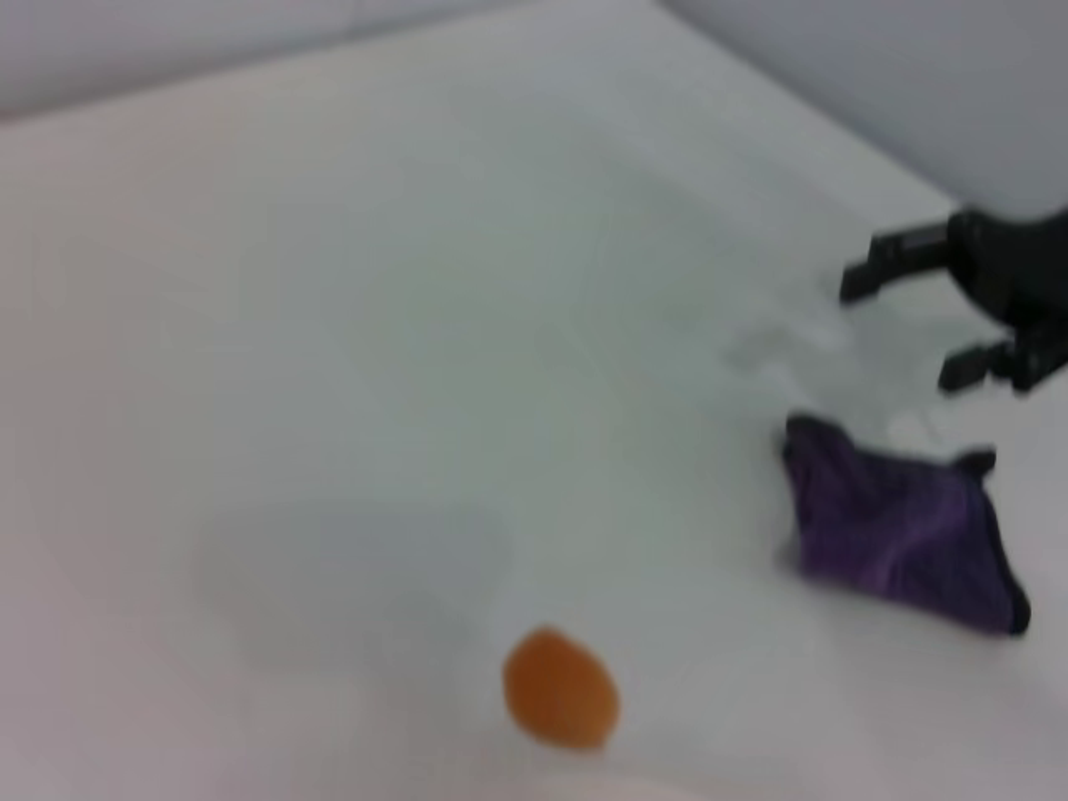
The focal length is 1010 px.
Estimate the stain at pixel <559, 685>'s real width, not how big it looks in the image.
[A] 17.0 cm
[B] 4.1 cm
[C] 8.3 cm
B
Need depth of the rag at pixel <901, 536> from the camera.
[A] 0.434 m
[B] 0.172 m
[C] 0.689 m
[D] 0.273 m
A
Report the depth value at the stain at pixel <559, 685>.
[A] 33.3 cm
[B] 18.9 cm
A
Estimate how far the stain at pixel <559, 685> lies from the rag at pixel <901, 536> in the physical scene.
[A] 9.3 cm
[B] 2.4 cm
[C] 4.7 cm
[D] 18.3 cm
D
